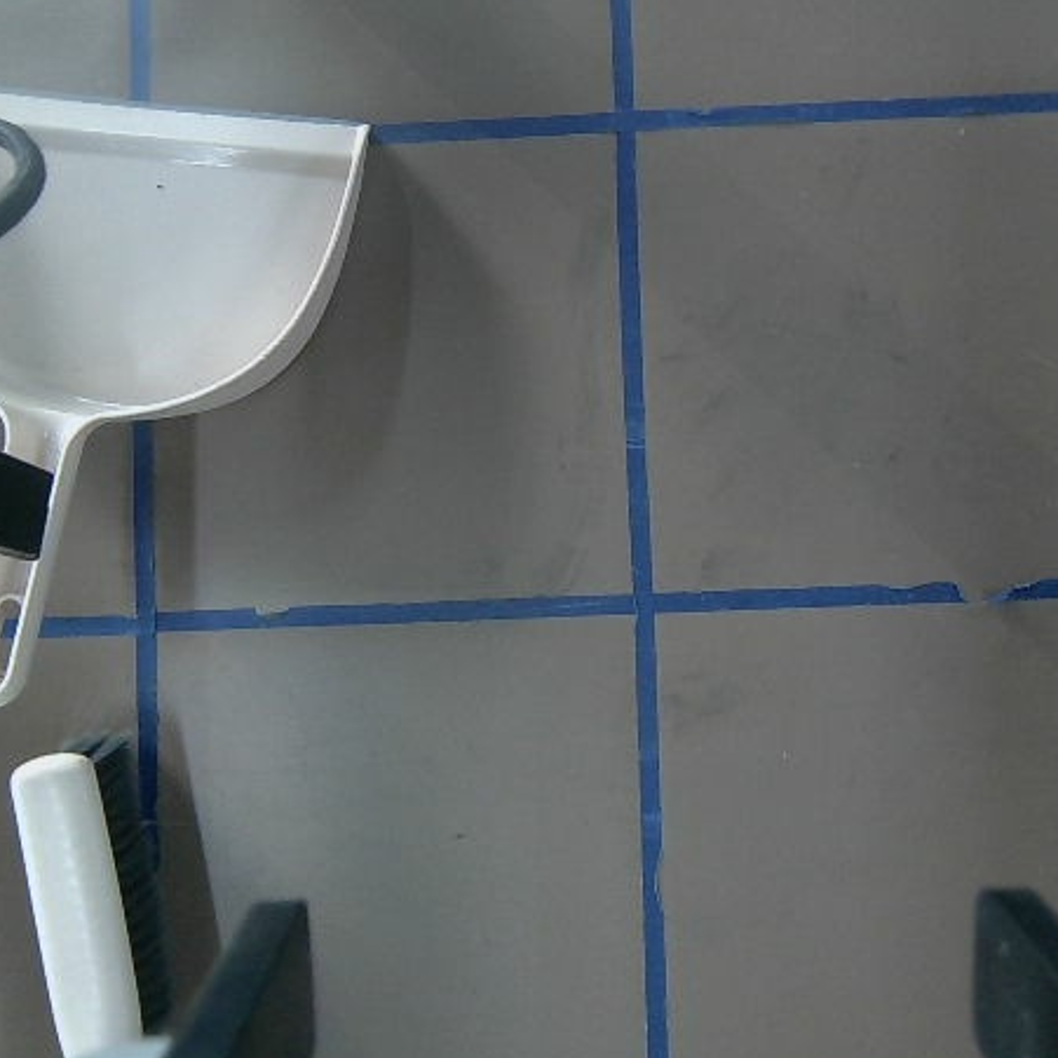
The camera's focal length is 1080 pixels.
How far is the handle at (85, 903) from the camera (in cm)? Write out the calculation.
Actual size: about 3.6 cm
Opposite edges: (33, 913), (118, 897)
Apparent size = sqrt((118 - 33)^2 + (913 - 897)^2) = 86 px
Distance from the camera = focal length * actual size / apparent size = 1080 * 3.6 / 86 = 45.2 cm
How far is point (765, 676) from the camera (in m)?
0.52
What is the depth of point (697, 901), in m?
0.52
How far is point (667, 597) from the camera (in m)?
0.53
